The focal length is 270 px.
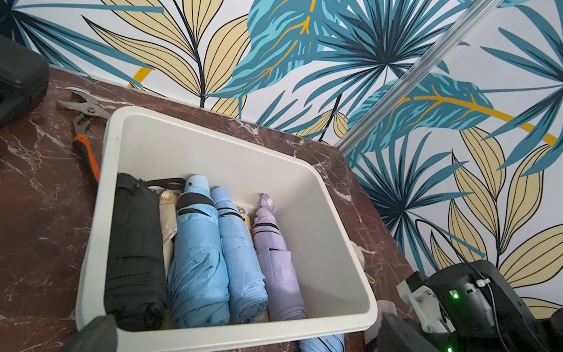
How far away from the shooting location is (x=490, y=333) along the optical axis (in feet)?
1.082

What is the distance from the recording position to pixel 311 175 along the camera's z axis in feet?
1.377

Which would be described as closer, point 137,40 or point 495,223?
point 137,40

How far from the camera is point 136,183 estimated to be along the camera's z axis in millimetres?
288

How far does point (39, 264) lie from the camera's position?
252mm

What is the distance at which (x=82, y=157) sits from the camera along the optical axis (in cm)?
34.0

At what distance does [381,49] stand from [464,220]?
1.465 feet

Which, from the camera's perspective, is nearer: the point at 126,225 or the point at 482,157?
the point at 126,225

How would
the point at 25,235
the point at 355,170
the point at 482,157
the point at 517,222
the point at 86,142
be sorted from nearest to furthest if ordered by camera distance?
1. the point at 25,235
2. the point at 86,142
3. the point at 517,222
4. the point at 482,157
5. the point at 355,170

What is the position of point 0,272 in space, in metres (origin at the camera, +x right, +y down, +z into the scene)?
(-0.272, 0.088, 0.229)

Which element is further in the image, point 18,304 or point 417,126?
point 417,126

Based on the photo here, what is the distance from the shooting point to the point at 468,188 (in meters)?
0.732

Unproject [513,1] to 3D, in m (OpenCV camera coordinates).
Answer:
(0.536, -0.386, 0.716)

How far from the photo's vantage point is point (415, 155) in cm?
83.1

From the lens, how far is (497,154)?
2.300ft

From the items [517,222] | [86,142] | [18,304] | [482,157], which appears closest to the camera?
[18,304]

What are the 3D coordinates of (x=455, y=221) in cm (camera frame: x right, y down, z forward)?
(42.2, 10.4, 74.3)

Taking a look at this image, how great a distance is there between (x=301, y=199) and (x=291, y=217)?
0.106 feet

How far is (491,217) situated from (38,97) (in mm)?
903

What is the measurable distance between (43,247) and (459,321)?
476 millimetres

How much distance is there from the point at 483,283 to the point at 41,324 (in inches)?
18.08

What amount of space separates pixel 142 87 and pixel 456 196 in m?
0.783

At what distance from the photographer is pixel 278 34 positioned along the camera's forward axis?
0.584 meters
